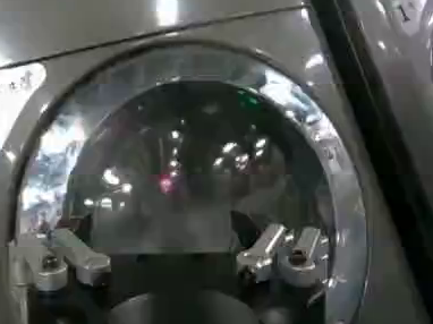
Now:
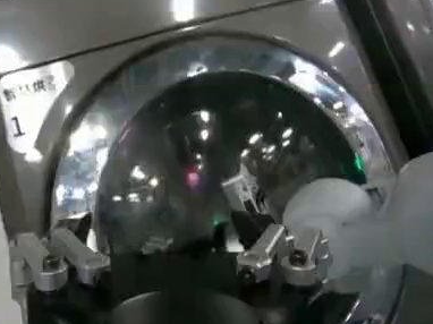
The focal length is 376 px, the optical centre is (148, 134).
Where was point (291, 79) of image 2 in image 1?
[265, 91]
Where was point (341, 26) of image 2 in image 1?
[314, 40]
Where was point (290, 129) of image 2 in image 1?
[263, 140]
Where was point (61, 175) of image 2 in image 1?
[29, 178]
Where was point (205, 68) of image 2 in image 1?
[182, 75]
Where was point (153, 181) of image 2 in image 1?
[126, 186]
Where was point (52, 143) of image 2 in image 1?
[23, 145]
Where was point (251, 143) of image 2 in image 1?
[224, 152]
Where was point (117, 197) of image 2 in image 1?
[88, 201]
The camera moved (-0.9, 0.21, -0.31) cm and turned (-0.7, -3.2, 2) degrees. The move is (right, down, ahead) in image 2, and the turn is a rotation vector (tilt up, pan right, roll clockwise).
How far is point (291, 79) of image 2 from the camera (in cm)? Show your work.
Same point in image 1: (265, 91)
Lens distortion: small
Corrected for the turn = (265, 91) rotated by (0.7, 3.2, -2) degrees = (287, 81)
Parallax in x = 287 - 291 = -4 px, too small to triangulate
Depth ≈ 60.1 cm
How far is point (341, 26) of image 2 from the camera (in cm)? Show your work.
Same point in image 1: (314, 40)
Lens distortion: small
Corrected for the turn = (314, 40) rotated by (0.7, 3.2, -2) degrees = (337, 26)
Parallax in x = 337 - 341 = -4 px, too small to triangulate
Depth ≈ 67.1 cm
